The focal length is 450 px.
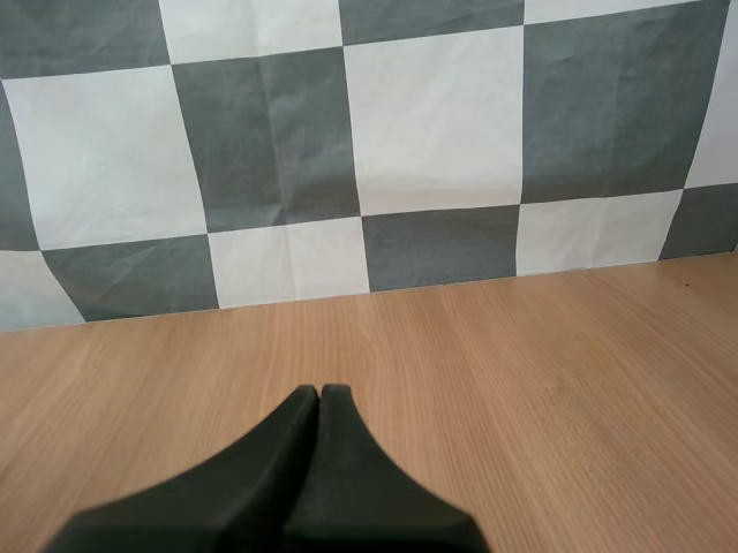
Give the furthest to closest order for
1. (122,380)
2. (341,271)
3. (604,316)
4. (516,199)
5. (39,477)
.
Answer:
(341,271), (516,199), (604,316), (122,380), (39,477)

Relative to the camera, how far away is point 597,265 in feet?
1.545

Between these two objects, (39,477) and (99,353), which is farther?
(99,353)

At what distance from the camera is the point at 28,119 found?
405mm

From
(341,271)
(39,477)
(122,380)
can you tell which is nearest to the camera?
(39,477)

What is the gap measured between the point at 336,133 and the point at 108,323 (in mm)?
297

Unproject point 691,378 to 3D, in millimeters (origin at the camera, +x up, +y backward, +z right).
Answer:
(-71, -321, 232)

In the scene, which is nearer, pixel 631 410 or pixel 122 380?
pixel 631 410

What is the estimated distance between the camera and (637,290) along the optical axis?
16.81 inches

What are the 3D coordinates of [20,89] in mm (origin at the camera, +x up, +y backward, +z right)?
(172, -398, -315)

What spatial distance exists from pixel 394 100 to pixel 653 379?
31.0 centimetres

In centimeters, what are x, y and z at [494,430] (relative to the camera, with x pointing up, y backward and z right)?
(-9.9, -29.3, 8.1)

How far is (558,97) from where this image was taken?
395 millimetres

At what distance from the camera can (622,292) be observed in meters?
0.427

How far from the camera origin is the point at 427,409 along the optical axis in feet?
1.031

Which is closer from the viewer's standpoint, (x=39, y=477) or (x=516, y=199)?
(x=39, y=477)

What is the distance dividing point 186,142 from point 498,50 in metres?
0.295

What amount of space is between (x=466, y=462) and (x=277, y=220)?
0.288 m

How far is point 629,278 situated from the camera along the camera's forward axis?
17.69 inches

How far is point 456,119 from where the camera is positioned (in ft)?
1.334

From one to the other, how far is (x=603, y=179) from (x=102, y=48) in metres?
0.472

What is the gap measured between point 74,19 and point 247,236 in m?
0.233

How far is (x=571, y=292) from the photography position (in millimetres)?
435
